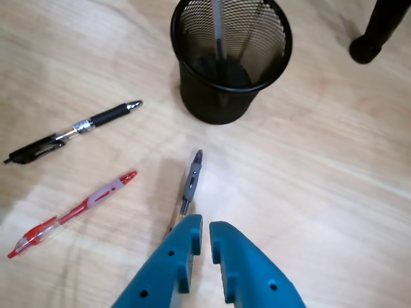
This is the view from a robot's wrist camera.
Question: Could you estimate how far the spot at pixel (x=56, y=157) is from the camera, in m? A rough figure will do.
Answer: about 0.20m

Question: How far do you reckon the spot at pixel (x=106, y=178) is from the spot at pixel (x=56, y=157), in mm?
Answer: about 48mm

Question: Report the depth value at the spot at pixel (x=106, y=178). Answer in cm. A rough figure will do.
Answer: about 20cm

